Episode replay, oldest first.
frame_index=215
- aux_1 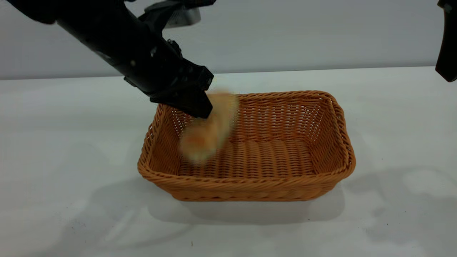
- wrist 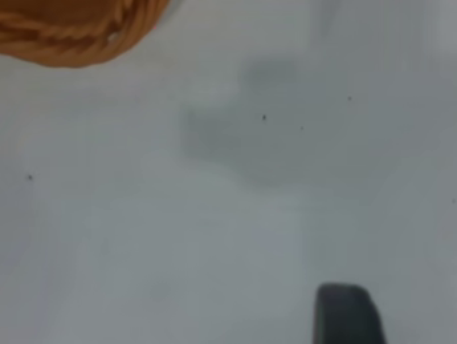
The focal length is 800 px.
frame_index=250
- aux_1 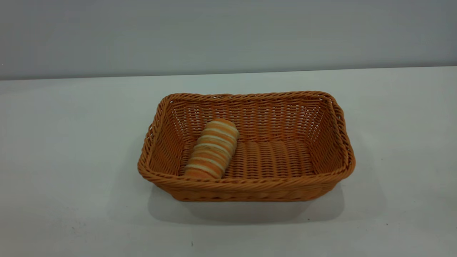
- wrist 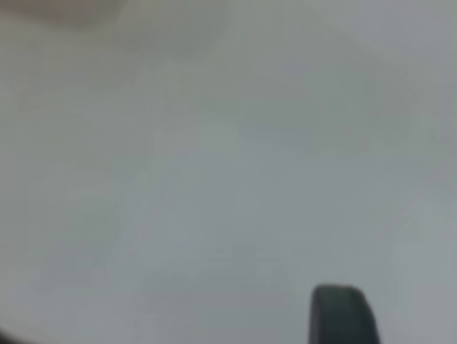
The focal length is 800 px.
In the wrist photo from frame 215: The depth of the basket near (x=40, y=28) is 26 cm.
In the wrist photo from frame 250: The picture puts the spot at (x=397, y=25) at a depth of 51 cm.
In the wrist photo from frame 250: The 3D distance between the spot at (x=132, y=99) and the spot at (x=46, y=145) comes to 6 cm.
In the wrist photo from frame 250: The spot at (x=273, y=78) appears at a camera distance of 49 cm.
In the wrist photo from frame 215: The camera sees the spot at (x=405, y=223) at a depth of 37 cm.
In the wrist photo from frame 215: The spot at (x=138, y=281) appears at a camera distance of 38 cm.
